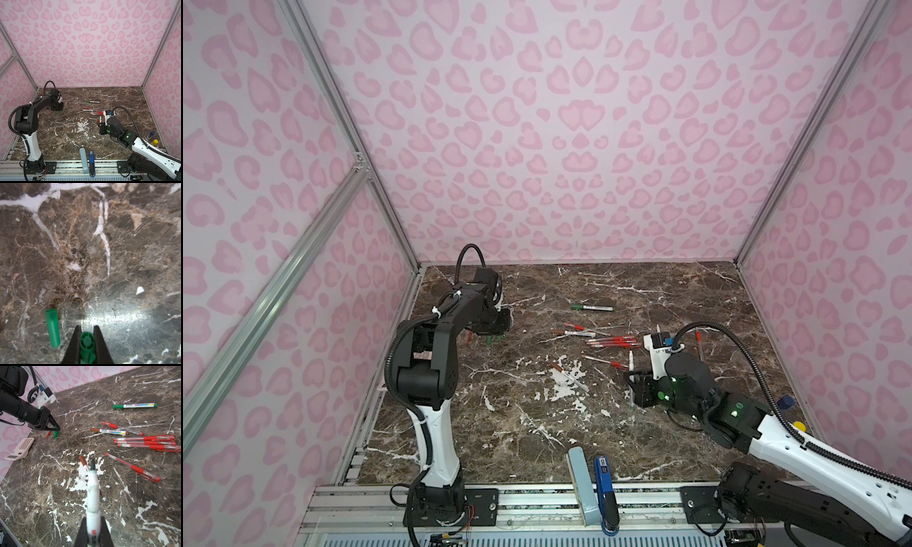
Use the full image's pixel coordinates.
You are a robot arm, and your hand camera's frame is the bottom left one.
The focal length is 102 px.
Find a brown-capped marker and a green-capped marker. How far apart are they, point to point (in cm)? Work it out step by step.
Brown-capped marker: at (109, 431), depth ~ 33.2 cm
Green-capped marker: at (134, 405), depth ~ 32.9 cm
Difference in the image plane ~ 11.2 cm
Depth difference = 33.2 - 32.9 = 0.3 cm
Distance = sqrt(difference in the image plane**2 + depth difference**2) = sqrt(11.2**2 + 0.3**2) = 11.2 cm
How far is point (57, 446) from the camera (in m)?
0.444
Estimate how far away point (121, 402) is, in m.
0.376
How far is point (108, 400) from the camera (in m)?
0.414
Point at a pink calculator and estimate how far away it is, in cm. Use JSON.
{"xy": [20, 449], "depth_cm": 54.0}
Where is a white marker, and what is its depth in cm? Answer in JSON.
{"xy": [93, 485], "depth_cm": 6.6}
